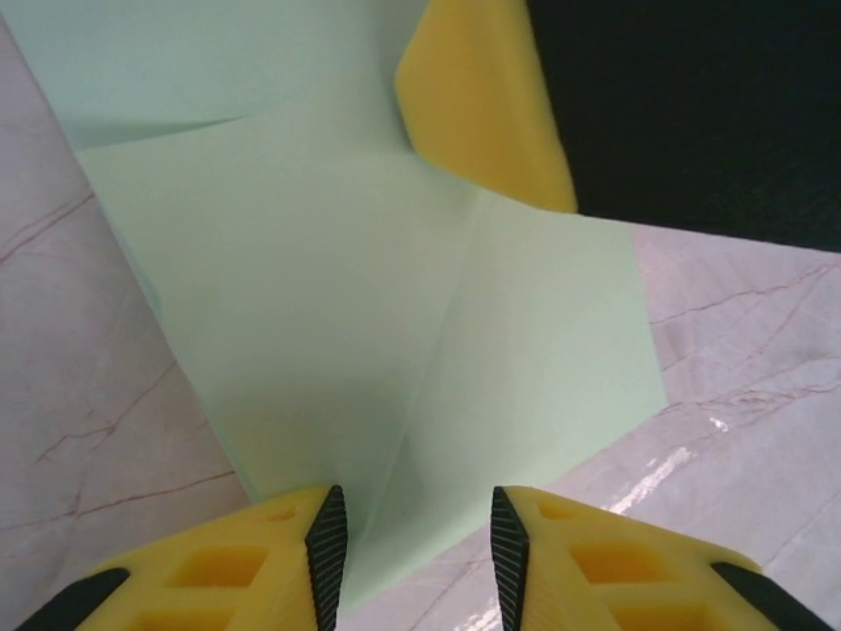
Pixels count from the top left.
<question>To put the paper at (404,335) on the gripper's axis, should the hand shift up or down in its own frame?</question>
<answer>Up.</answer>
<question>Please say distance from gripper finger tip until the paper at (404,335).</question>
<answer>About 0.032m.</answer>
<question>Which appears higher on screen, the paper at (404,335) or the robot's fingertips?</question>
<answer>The paper at (404,335).</answer>
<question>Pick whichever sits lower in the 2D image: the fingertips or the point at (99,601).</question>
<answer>The point at (99,601).</answer>
